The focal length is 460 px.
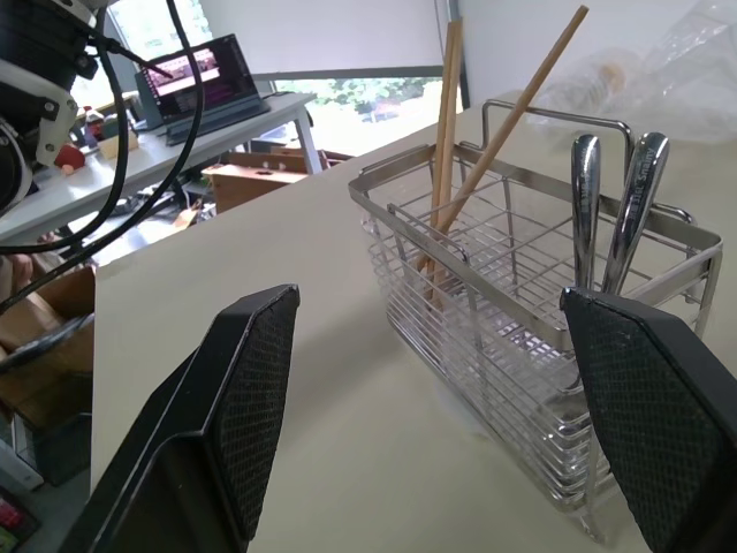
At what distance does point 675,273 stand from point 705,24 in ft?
1.681

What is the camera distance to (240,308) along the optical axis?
3.21 inches

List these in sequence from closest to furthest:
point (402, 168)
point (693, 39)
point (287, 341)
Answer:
1. point (287, 341)
2. point (402, 168)
3. point (693, 39)

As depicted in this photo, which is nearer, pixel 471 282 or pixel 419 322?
pixel 471 282

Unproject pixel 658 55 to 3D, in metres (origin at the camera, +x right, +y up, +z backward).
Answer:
(0.336, 0.250, -0.509)

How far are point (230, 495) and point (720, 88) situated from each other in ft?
2.043

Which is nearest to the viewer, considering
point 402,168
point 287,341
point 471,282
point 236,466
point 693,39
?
point 236,466

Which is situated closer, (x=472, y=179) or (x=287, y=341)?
(x=287, y=341)

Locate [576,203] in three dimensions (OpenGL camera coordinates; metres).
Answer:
(0.090, 0.030, -0.189)

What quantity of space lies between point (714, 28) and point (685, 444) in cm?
62.5

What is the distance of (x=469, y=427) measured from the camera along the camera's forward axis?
0.294 meters

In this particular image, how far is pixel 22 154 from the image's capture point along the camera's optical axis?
250 mm

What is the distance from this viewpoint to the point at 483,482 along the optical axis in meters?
0.262

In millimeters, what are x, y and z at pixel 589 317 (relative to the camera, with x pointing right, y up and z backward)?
(45, -8, -90)

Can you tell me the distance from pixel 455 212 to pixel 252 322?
224mm

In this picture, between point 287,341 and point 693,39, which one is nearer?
point 287,341

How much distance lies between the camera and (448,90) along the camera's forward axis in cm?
31.9

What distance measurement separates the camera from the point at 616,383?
78mm

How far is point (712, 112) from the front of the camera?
1.605ft

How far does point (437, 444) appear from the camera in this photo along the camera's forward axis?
11.41 inches

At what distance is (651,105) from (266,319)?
0.590 metres

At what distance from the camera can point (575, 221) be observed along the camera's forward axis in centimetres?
19.3

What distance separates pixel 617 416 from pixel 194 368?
7.0 cm
